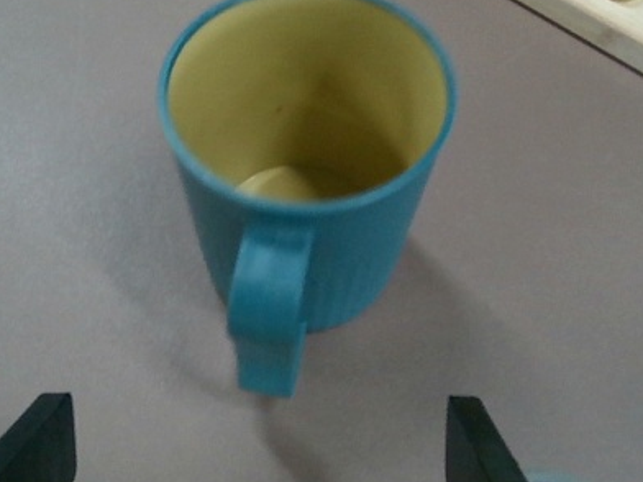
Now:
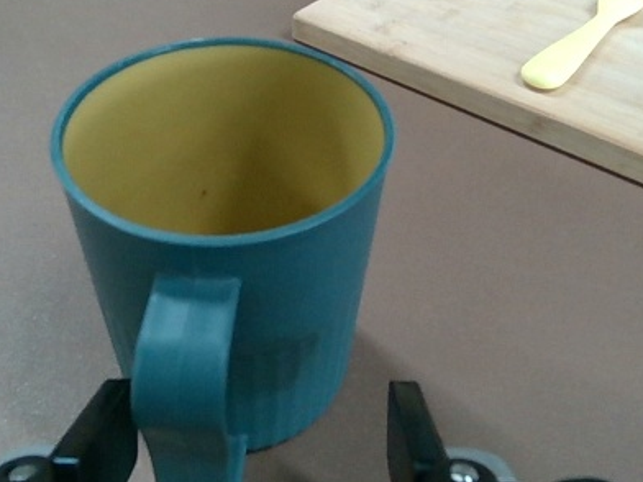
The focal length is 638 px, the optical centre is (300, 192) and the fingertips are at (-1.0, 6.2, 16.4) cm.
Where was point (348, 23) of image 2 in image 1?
out of view
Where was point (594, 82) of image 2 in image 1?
out of view
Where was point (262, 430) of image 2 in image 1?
[320, 322]
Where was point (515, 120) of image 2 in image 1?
[585, 29]
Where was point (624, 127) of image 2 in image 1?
out of view
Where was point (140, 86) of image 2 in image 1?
[230, 29]
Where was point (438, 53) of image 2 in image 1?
out of view
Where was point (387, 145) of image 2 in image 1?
[449, 114]
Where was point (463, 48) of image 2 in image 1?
out of view
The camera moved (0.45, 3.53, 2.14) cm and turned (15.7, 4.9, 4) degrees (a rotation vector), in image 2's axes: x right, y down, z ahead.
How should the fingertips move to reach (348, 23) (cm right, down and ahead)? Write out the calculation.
Same point in image 1: out of view, so can't triangulate
Estimated depth ≈ 36.6 cm
Right of the camera = (x - centre x) · depth / focal length = (348 - 300) · 36.6 / 638 = 2.8 cm
Down from the camera = (y - centre y) · depth / focal length = (23 - 192) · 36.6 / 638 = -9.7 cm
Offset = (right, down, depth) - fingertips = (2.8, -9.7, 36.6) - (-1.0, 6.2, 16.4) = (3.8, -15.9, 20.2) cm
Between the fingers? no
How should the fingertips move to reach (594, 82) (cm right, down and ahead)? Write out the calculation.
Same point in image 1: out of view, so can't triangulate
Estimated depth ≈ 32.7 cm
Right of the camera = (x - centre x) · depth / focal length = (594 - 300) · 32.7 / 638 = 15.1 cm
Down from the camera = (y - centre y) · depth / focal length = (82 - 192) · 32.7 / 638 = -5.6 cm
Offset = (right, down, depth) - fingertips = (15.1, -5.6, 32.7) - (-1.0, 6.2, 16.4) = (16.1, -11.8, 16.3) cm
Between the fingers? no
